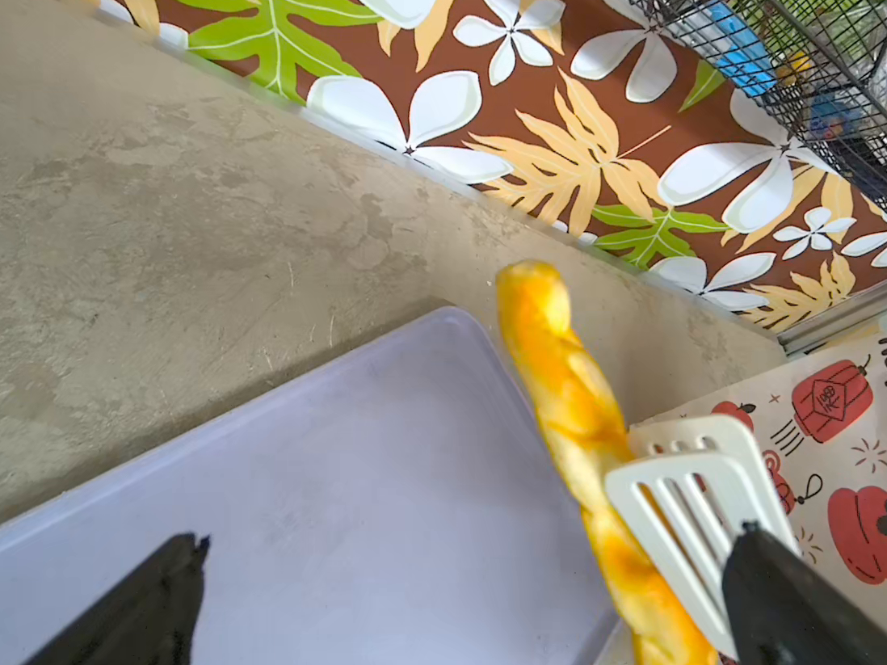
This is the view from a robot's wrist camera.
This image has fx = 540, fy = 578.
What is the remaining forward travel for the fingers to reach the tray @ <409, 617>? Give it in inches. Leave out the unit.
5.7
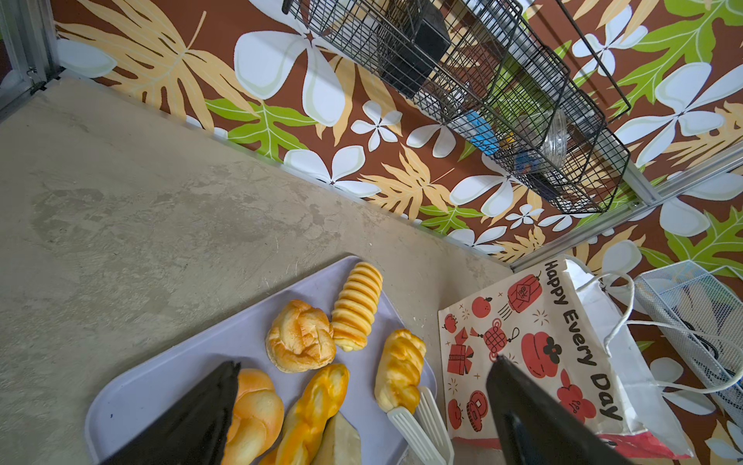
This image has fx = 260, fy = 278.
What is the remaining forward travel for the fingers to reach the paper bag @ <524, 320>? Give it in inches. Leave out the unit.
9.3
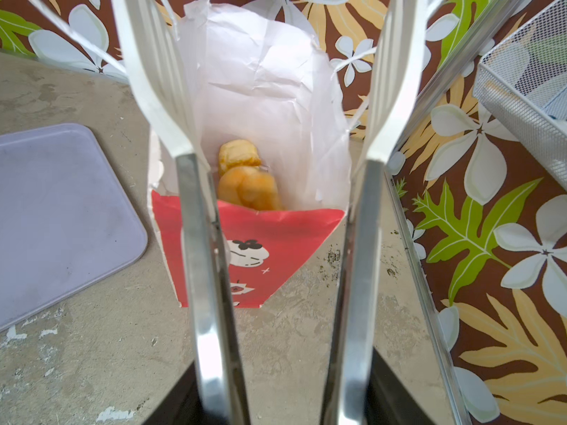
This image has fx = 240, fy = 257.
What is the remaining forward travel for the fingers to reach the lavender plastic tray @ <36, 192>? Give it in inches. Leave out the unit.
9.8
